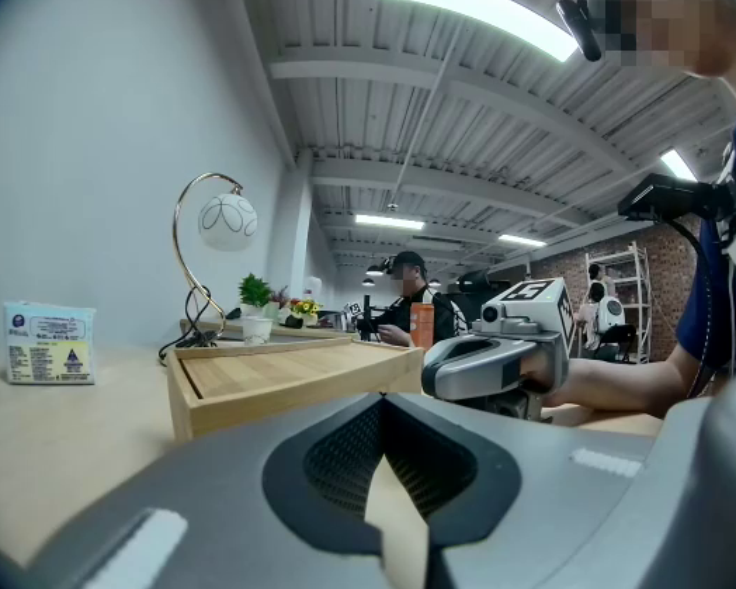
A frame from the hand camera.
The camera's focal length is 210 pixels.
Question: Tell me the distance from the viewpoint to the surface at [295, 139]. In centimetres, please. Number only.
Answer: 222

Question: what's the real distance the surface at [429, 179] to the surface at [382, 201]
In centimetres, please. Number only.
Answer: 105

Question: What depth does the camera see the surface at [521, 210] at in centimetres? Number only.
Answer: 277

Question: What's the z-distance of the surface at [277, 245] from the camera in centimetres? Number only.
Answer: 236

